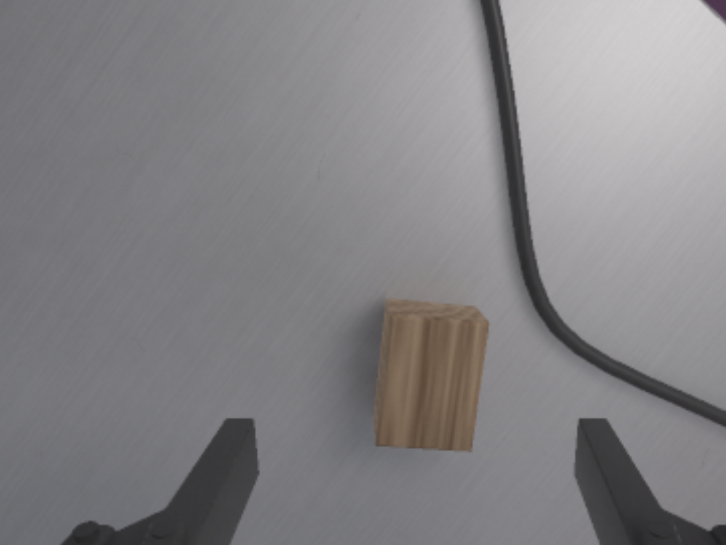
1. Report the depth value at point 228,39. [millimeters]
215mm.
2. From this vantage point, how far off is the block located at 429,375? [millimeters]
208mm.
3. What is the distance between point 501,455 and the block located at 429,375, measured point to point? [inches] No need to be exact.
2in.
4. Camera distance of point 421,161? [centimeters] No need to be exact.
22cm.
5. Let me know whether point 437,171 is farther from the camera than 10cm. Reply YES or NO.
YES.
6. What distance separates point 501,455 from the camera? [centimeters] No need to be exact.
24cm.
